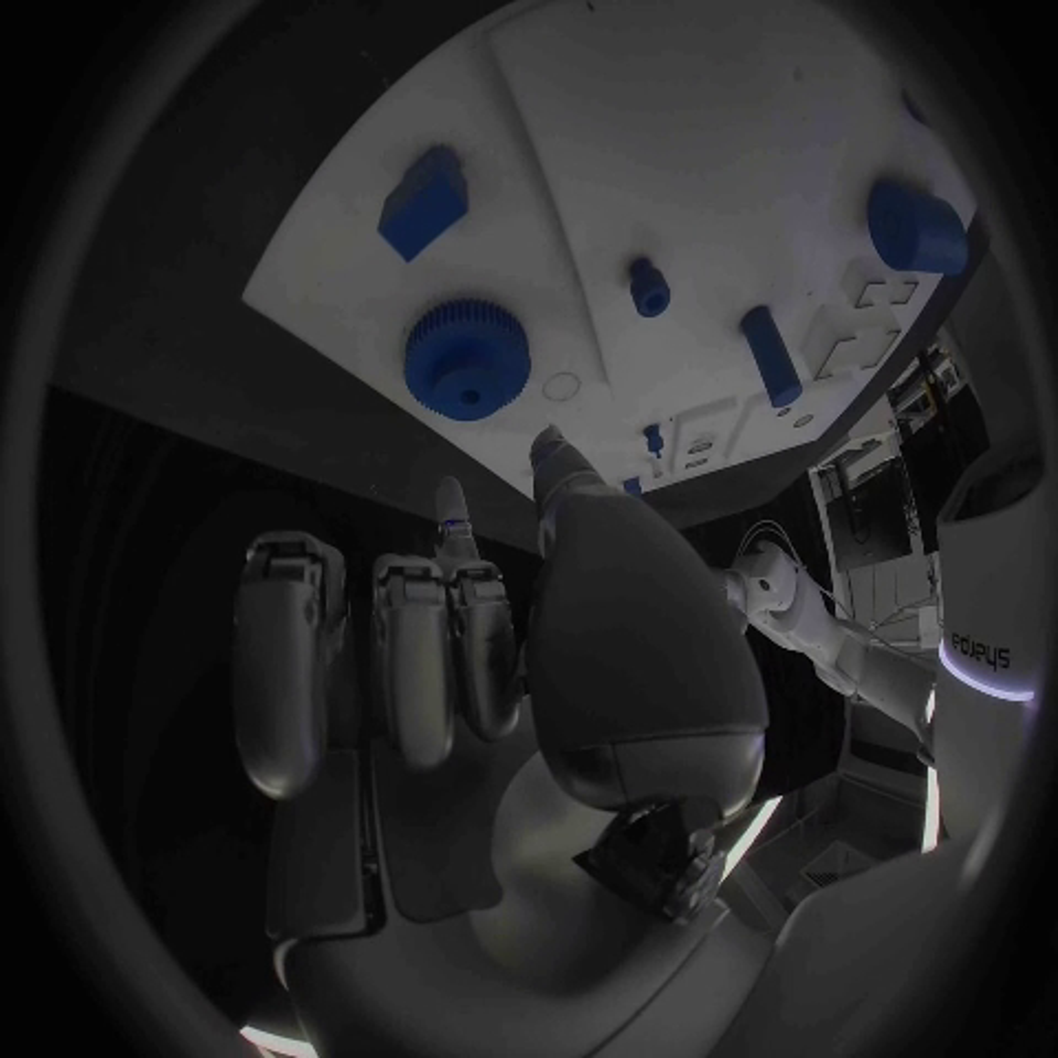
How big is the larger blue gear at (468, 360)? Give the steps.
Real span ~ 5.0 cm
Opposite edges: (468, 300), (468, 419)
Span in the image = 419 - 300 = 119 px
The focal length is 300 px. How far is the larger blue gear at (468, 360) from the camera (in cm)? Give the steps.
Depth = focal length * real span / span in the image = 300 * 5.0 / 119 = 12.6 cm
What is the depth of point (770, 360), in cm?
9.7
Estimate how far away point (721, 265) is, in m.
0.084
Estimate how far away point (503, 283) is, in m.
0.106
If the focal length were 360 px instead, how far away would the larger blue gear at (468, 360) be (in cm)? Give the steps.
Depth = focal length * real span / span in the image = 360 * 5.0 / 119 = 15.1 cm
